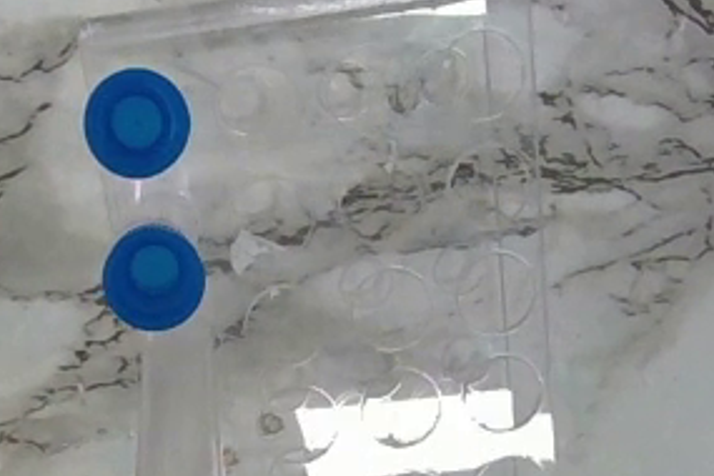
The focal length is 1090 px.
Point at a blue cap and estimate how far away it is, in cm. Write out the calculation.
Position in the image: (134, 108)
Edge pixels: (136, 68), (136, 176)
Size in the image = 176 - 68 = 108 px
Real size ≈ 1.2 cm
Depth = focal length * real size / size in the image = 1090 * 1.2 / 108 = 12.1 cm
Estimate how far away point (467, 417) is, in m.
0.234
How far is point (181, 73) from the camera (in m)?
0.211
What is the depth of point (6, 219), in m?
0.217
